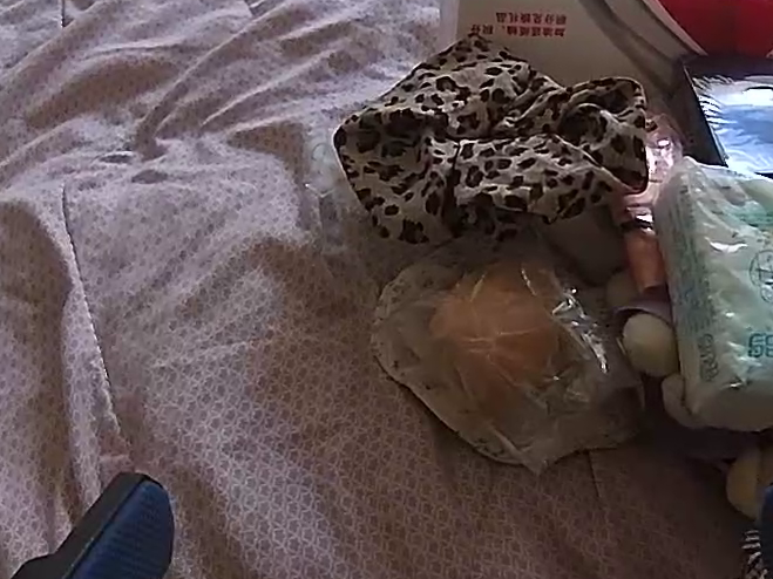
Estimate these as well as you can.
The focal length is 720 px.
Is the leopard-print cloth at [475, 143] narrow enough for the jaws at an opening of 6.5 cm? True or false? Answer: False
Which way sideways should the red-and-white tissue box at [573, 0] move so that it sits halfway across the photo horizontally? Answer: left
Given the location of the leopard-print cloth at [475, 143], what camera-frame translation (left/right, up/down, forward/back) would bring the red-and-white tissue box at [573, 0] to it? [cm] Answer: left: 3.9, then down: 6.6, then back: 3.7
